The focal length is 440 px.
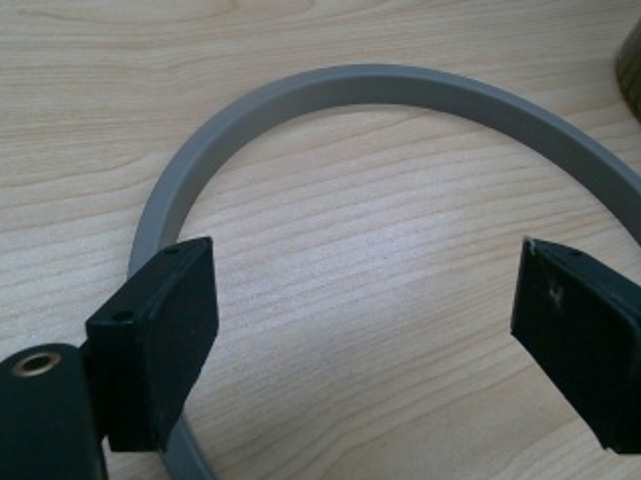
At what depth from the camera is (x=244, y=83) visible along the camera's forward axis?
0.637 ft

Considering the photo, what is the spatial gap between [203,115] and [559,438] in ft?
0.566

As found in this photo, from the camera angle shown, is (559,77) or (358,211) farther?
(559,77)

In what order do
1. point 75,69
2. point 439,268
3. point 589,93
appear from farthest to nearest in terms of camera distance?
point 589,93, point 75,69, point 439,268

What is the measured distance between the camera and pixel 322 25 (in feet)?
0.753

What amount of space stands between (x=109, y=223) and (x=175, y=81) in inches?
3.01

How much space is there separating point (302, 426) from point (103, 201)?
100 mm

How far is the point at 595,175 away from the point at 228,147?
0.528ft

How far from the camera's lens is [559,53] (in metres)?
0.261

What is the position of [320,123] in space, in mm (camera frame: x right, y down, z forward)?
(0, -51, 189)

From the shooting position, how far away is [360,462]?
12.0 cm

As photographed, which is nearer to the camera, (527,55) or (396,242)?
(396,242)

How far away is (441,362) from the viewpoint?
0.459ft

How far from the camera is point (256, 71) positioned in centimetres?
20.0

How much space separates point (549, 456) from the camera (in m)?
0.130

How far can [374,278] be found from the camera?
5.99 inches

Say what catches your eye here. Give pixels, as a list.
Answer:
- ring (398, 85)

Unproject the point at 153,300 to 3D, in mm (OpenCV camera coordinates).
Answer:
(-27, 10, 70)
